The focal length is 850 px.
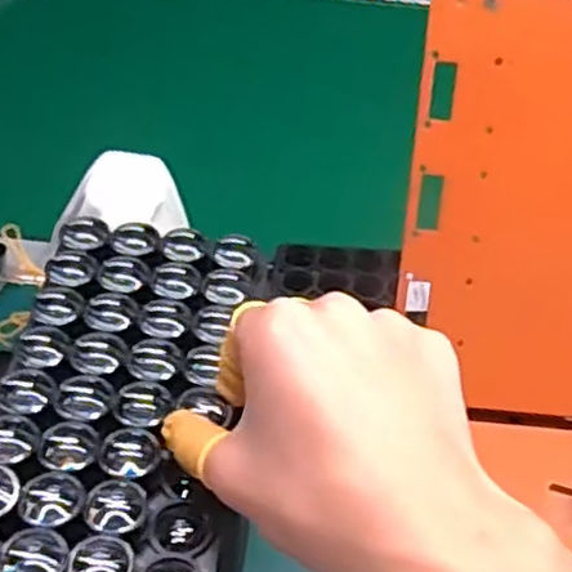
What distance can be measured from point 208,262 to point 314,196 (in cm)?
51.0

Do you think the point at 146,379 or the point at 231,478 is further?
the point at 146,379

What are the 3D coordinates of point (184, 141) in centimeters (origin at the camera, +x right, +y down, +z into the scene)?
(-10.5, -15.0, 93.5)

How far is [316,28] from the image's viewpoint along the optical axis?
87.7cm

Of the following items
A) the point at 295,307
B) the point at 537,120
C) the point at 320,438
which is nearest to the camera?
the point at 320,438

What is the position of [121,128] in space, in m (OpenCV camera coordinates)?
(-0.172, -0.164, 0.943)

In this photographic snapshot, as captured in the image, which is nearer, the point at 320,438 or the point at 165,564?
the point at 320,438

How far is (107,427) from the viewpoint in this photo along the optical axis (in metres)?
0.34

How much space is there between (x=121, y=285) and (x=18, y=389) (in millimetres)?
69

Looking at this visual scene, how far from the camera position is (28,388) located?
13.59 inches

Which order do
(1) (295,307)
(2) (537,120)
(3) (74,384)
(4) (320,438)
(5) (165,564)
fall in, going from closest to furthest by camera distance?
(4) (320,438) < (1) (295,307) < (5) (165,564) < (3) (74,384) < (2) (537,120)

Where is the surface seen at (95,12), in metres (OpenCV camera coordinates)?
(-0.194, -0.278, 0.933)

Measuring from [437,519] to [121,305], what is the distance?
19.3 centimetres

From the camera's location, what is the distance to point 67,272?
1.290 feet

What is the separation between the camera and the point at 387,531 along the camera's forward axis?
234 mm

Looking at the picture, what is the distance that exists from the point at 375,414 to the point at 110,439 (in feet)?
0.41

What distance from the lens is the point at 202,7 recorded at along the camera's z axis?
0.91 metres

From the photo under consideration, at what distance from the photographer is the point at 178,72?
0.93 meters

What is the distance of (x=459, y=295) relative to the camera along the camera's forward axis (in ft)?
1.60

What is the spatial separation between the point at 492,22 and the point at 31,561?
354mm

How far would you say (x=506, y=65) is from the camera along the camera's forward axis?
471 millimetres
